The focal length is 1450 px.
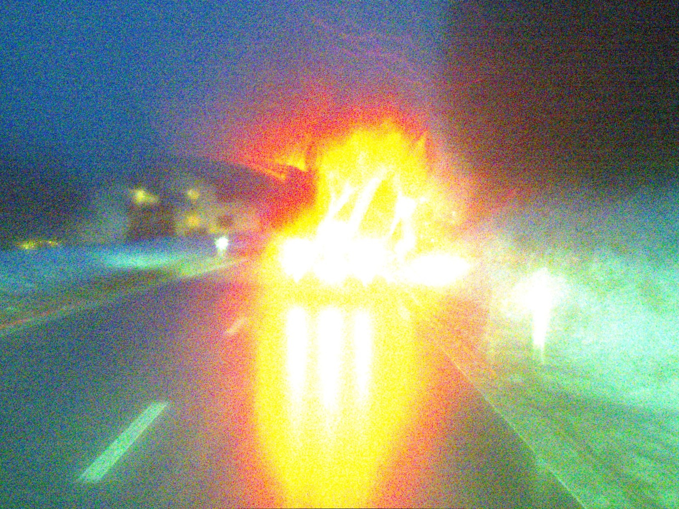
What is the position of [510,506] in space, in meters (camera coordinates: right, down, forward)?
(0.93, 1.36, 7.91)

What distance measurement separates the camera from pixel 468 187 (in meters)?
64.8

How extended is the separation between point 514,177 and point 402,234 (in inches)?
471

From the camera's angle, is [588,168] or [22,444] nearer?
[22,444]

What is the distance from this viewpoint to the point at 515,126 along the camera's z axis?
174ft

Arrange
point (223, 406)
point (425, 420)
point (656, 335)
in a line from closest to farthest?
point (425, 420), point (223, 406), point (656, 335)

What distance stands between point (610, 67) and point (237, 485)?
2562cm

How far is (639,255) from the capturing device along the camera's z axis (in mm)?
20362

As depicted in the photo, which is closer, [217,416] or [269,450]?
[269,450]

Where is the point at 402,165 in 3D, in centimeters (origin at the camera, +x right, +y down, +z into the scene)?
(279, -396, 6489)

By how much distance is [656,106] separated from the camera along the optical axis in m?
25.0

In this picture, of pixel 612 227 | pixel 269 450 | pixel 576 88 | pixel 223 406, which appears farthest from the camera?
pixel 576 88

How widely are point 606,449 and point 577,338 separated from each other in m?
9.49

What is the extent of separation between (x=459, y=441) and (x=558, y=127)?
105 feet

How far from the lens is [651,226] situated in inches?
834

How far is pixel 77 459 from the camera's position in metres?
9.43

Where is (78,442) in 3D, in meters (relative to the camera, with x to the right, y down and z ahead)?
(-1.82, 1.30, 10.15)

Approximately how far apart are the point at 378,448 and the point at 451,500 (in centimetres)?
174

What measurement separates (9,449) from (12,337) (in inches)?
370

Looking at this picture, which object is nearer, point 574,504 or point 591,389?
point 574,504

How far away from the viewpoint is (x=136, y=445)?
10.1m

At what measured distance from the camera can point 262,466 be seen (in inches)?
367

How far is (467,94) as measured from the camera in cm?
5875
